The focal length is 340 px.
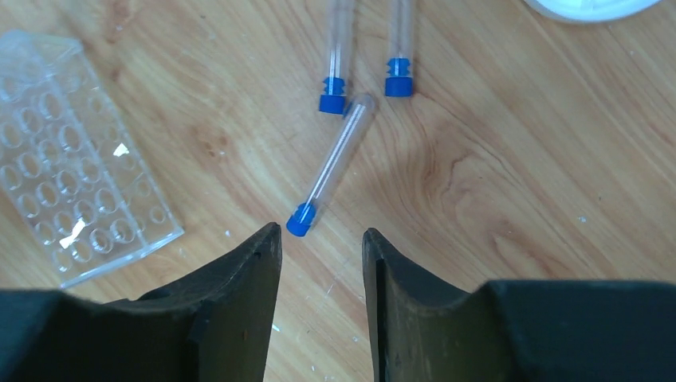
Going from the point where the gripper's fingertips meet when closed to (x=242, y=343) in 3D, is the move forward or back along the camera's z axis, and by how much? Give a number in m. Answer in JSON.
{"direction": "back", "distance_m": 0.064}

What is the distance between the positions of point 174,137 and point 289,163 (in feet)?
0.244

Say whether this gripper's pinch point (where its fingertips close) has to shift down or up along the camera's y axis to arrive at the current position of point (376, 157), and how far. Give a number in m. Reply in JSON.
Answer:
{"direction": "up", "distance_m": 0.035}

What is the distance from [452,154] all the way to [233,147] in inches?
4.76

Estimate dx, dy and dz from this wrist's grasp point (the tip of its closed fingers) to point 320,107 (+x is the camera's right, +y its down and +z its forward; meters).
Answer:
(-0.001, -0.058, 0.021)

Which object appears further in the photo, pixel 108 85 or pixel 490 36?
pixel 108 85

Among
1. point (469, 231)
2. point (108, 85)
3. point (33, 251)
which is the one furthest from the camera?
point (33, 251)

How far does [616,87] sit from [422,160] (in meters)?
0.088

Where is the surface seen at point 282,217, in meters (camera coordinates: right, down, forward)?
(-0.031, 0.017, 0.203)

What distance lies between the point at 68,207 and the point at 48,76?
0.264ft

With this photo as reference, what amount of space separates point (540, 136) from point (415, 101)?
0.060m

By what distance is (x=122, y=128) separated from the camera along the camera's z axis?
210 millimetres

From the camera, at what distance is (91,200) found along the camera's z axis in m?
0.213

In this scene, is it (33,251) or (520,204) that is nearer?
(520,204)

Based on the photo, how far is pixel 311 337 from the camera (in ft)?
0.727

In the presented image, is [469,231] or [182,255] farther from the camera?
[182,255]

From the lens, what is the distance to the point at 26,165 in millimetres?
209

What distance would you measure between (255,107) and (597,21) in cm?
16.3

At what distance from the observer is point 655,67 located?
0.142 meters

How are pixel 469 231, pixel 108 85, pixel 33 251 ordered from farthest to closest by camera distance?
pixel 33 251, pixel 108 85, pixel 469 231

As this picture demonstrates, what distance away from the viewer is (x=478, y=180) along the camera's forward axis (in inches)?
6.73

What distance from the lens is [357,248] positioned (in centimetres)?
19.7

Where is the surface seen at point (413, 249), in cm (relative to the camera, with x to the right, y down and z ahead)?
(4.4, 3.3, 18.9)

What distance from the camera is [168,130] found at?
20.5cm

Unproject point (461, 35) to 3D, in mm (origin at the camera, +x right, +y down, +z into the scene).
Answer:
(58, -70, 156)

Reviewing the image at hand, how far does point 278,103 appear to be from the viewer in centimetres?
18.5

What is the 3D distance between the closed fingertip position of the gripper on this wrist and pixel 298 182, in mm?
52
